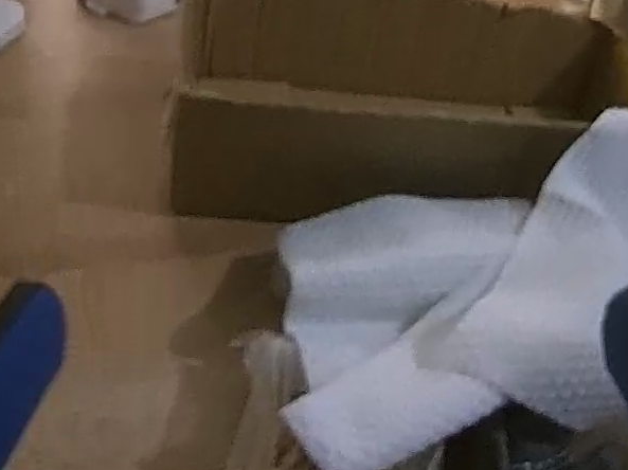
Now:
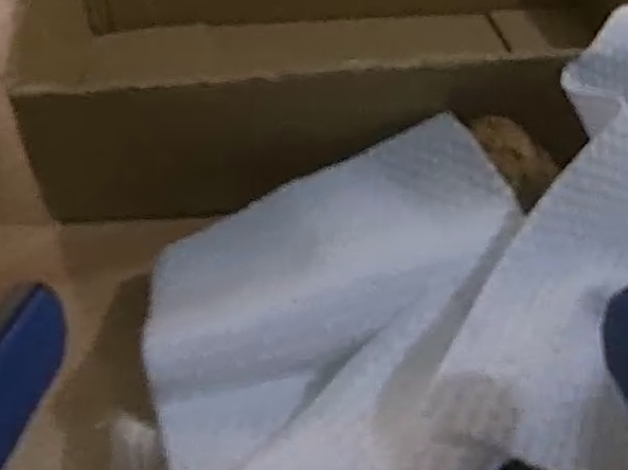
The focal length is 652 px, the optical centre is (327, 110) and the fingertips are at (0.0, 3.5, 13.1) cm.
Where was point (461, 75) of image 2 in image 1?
[506, 135]
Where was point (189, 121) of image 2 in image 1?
[312, 140]
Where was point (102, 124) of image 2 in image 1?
[246, 133]
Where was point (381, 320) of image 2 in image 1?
[451, 286]
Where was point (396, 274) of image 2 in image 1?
[468, 256]
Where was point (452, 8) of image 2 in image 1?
[481, 99]
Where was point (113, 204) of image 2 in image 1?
[225, 202]
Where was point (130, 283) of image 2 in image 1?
[240, 257]
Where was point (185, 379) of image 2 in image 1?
[317, 301]
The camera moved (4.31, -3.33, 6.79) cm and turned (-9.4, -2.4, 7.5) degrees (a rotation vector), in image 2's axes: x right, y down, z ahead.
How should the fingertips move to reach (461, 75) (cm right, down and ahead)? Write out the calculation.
Same point in image 1: (506, 135)
Lens distortion: small
Without the rotation = (506, 135) rotated by (9.4, 2.4, -7.5) degrees = (532, 1)
Parallax in y = 1 − 75 = -74 px
Pixels from centre = 1 − 110 = -109 px
Depth = (focal length × move down − pixels from centre × move ahead) / parallax = (652 × (-3.33) − (-109) × 6.79) / (-74) = (-2171.16 − (-740.11)) / (-74) = -1431.05 / (-74) = 19.3 cm
Right of the camera = (x − centre x) × depth / focal length = (461 − 327) × 19.3 / 652 = 4.0 cm
Down from the camera = (y − centre y) × depth / focal length = (75 − 110) × 19.3 / 652 = -1.0 cm
From the fingertips = (right, down, depth) − fingertips = (4.0, -1.0, 19.3) − (0.0, 3.5, 13.1) = (4.0, -4.5, 6.2) cm
Between the fingers? no
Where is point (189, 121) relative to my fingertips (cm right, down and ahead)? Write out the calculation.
Same point in image 1: (312, 140)
Lens distortion: small
Without the rotation = (312, 140) rotated by (9.4, 2.4, -7.5) degrees = (336, 33)
Parallax in x = 336 − 189 = 147 px
Pixels from centre = 336 − 327 = 9 px
Depth = (focal length × move right − pixels from centre × move ahead) / parallax = (652 × 4.31 − 9 × 6.79) / 147 = (2810.12 − 61.11) / 147 = 2749.01 / 147 = 18.7 cm
Right of the camera = (x − centre x) × depth / focal length = (189 − 327) × 18.7 / 652 = -4.0 cm
Down from the camera = (y − centre y) × depth / focal length = (121 − 110) × 18.7 / 652 = 0.3 cm
From the fingertips = (right, down, depth) − fingertips = (-4.0, 0.3, 18.7) − (0.0, 3.5, 13.1) = (-4.0, -3.2, 5.6) cm
Between the fingers? no
